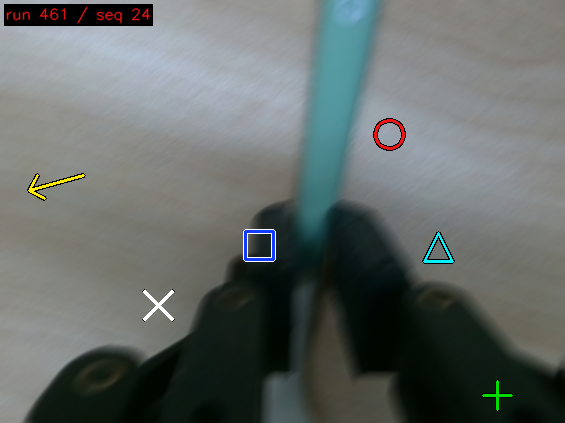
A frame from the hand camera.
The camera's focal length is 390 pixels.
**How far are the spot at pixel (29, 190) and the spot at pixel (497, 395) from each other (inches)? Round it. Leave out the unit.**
5

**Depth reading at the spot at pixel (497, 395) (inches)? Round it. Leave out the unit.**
2

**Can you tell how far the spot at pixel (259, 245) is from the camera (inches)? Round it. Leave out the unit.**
3

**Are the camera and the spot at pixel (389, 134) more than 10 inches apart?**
No.

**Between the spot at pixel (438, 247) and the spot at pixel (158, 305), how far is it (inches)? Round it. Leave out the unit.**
3

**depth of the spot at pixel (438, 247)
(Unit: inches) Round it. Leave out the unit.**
4

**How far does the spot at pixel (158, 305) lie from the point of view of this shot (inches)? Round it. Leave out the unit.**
5

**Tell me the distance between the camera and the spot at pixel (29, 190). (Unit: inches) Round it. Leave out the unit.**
4

